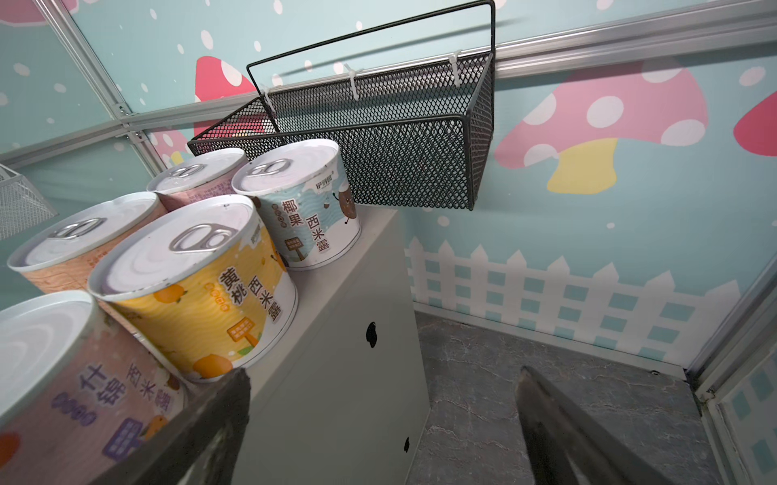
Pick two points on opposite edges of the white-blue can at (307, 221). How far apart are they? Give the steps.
Physical size ~ 9.1 cm
Endpoints: (278, 148), (324, 264)
Apparent size = sqrt((324 - 278)**2 + (264 - 148)**2) = 125 px
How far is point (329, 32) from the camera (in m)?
0.393
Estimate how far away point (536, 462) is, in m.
0.083
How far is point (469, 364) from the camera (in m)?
0.474
